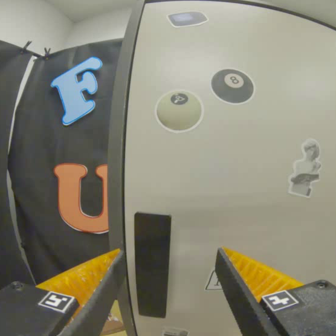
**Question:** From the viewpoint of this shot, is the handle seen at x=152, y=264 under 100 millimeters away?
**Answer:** No.

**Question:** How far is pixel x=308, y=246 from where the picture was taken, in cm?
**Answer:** Around 16.2 centimeters.

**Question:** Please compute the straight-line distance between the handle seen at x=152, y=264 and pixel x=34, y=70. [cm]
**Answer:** Just about 133.5 centimeters.

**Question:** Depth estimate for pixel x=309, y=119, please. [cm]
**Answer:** I'd estimate 16.6 centimeters.

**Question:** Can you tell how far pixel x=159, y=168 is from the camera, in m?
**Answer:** 0.179 meters from the camera.

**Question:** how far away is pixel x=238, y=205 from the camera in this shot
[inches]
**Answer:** Close to 6.8 inches.

